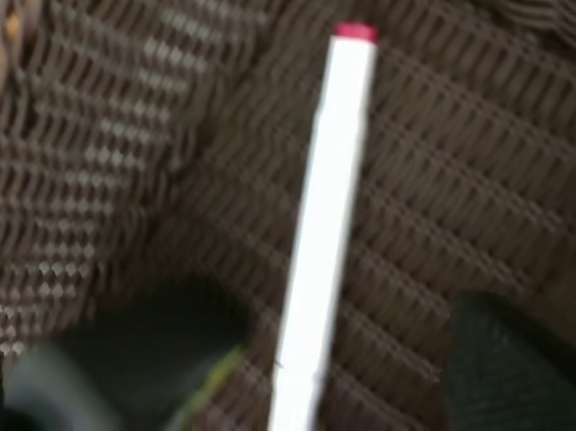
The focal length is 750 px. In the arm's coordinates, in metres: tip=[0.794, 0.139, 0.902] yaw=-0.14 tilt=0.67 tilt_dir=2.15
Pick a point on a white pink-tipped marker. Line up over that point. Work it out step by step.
White pink-tipped marker: pixel (325, 221)
Where the gripper would land: (409, 255)
Gap right in the image ≈ -0.024 m
Gap up in the image ≈ 0.012 m
Image right, in the arm's axes = (cos(yaw), sin(yaw)) = (cos(-0.14), sin(-0.14)) = (0.990, -0.140)
Image up, in the arm's axes = (-sin(yaw), cos(yaw)) = (0.140, 0.990)
Move = gap right * image right + gap up * image up = -0.024 * (0.990, -0.140) + 0.012 * (0.140, 0.990) = (-0.022, 0.015) m
New position = tip + move = (0.794, 0.139) + (-0.022, 0.015) = (0.772, 0.154) m
Length of the move = sqrt((-0.022)^2 + 0.015^2) = 0.027 m
Lined up already (within 0.02 m)? 0.027 >= 0.02, so no
